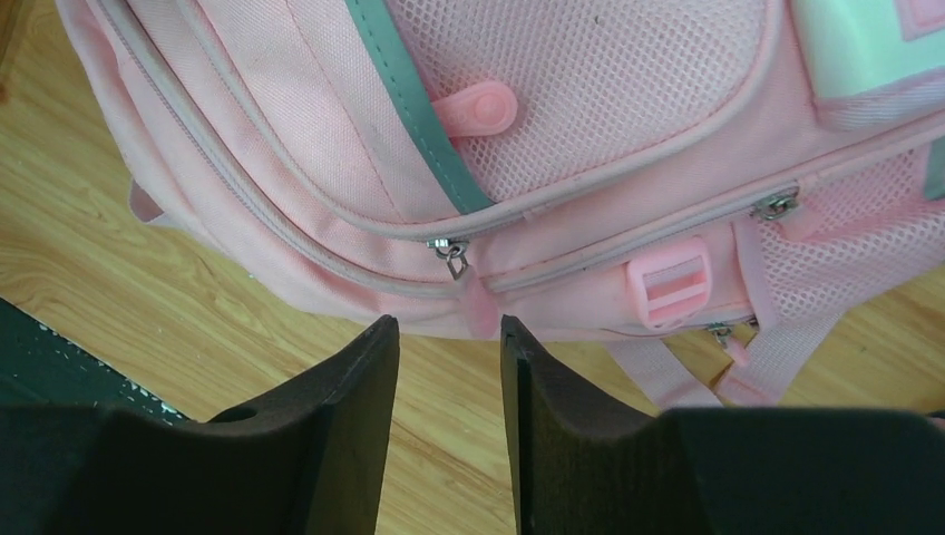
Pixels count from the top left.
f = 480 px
How deep is the bag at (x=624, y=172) relative to the fingertips, in the gripper's pointing direction, in centimeters? Format: JSON
=> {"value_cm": 2.0}
how far left or right do the fingers have to go to be in line with the bag
Report lengths in centimeters. Format: JSON Positive means right.
=> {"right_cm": 4.8}
